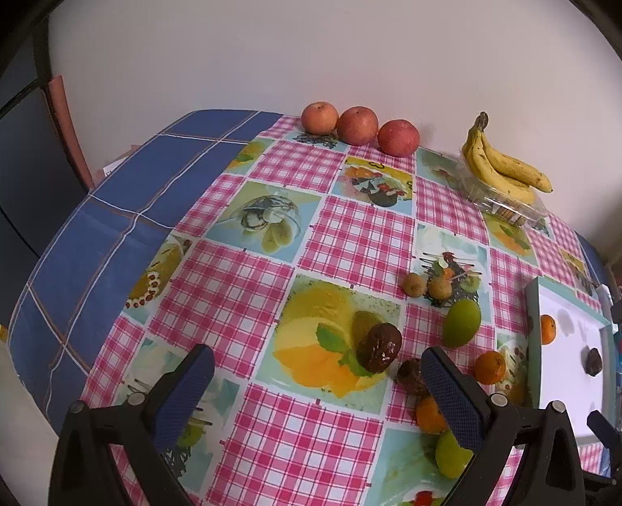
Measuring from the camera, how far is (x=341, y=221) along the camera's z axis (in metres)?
0.306

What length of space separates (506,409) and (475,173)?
0.379 m

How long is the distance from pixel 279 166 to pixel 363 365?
0.302 metres

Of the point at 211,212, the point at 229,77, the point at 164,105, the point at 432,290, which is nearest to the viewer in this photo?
the point at 432,290

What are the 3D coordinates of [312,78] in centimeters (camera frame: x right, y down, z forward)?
(0.2, -37.3, 43.4)

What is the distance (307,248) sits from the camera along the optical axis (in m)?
0.278

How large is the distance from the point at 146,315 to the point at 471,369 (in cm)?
34.8

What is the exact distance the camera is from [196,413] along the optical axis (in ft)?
0.541

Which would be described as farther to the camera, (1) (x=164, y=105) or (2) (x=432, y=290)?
(1) (x=164, y=105)

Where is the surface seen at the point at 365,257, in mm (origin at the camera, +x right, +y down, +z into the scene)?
(61, 5, 276)

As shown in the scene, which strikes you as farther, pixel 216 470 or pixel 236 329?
pixel 236 329

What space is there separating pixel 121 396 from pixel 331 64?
2.029 feet

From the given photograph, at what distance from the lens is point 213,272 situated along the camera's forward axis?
0.252 metres

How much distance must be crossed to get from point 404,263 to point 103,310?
36.4cm

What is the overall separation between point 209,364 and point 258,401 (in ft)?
0.370

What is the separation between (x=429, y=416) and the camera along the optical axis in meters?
0.153

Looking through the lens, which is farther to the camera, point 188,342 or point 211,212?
point 211,212

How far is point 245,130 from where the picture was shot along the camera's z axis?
45.6 cm

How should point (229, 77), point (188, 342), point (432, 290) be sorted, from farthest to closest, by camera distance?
point (229, 77) > point (432, 290) > point (188, 342)

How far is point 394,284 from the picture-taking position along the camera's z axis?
0.256 meters

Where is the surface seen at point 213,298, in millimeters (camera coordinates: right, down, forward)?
(-99, 44, 234)

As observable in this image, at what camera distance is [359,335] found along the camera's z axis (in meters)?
0.221

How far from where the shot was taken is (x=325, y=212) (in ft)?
1.026
